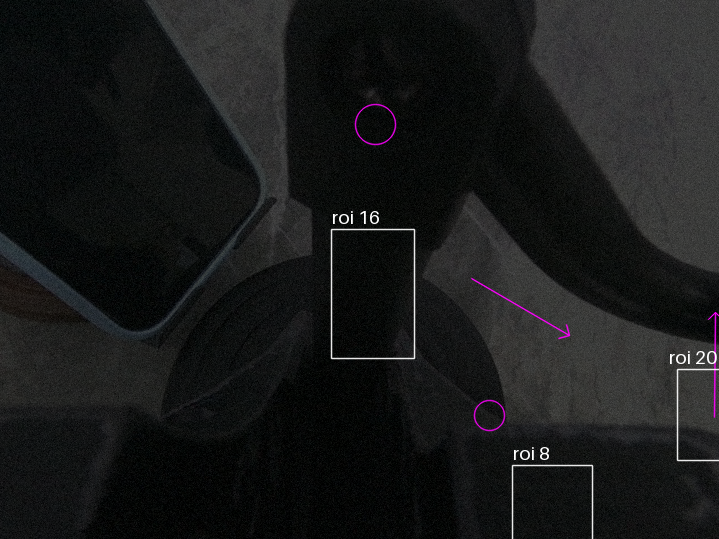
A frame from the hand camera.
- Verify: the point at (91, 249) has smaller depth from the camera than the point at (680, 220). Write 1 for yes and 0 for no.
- 1
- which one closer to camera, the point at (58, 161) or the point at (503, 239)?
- The point at (58, 161)
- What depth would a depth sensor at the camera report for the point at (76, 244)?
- 13 cm
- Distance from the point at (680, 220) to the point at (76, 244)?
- 28 cm
